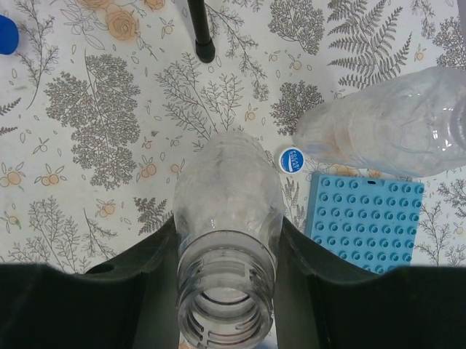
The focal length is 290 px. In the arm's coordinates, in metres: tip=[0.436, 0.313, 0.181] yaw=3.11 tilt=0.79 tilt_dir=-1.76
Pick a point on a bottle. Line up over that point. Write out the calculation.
Bottle: at (400, 126)
Going straight down, the gripper lands at: (230, 214)
Error right in the image ≈ 0.090 m
Error up in the image ≈ 0.046 m
Image right, in the arm's axes = (cos(yaw), sin(yaw)) = (cos(3.11), sin(3.11)) = (-1.000, 0.032)
Image up, in the arm's axes = (-sin(yaw), cos(yaw)) = (-0.032, -1.000)
Move = error right · image right + error up · image up = 0.090 · (-1.000, 0.032) + 0.046 · (-0.032, -1.000) = (-0.091, -0.043) m
Goal = tip + move = (0.436, 0.313) + (-0.091, -0.043) = (0.345, 0.270) m
Length of the move = √((-0.091)² + (-0.043)²) = 0.101 m
Already lined up (within 0.02 m)? 0.101 ≥ 0.02, so no
